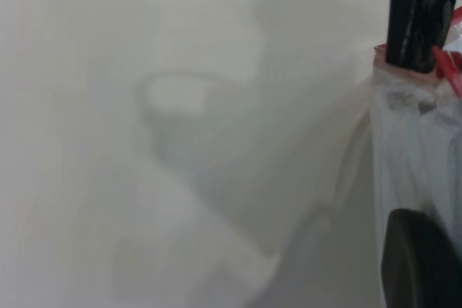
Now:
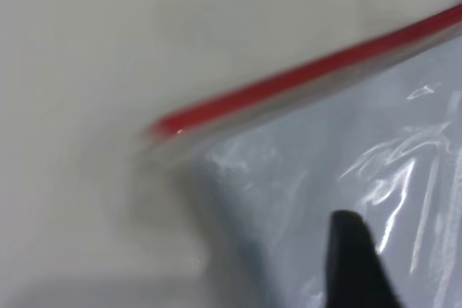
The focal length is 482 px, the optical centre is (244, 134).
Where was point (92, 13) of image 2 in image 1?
out of view
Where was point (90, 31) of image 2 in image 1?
out of view
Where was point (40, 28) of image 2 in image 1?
out of view
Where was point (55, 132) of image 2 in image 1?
out of view
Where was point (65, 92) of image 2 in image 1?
out of view
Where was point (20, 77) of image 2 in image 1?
out of view
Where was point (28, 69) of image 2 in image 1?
out of view
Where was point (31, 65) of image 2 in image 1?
out of view
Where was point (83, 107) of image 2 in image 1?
out of view
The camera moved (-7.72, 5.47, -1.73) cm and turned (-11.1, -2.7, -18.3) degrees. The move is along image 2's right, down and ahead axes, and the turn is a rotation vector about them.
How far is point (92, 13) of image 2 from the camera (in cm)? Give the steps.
Match in image 1: out of view, so can't triangulate
Estimated depth ≈ 23.5 cm
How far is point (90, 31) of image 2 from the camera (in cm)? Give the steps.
Match in image 1: out of view, so can't triangulate
Estimated depth ≈ 23.3 cm
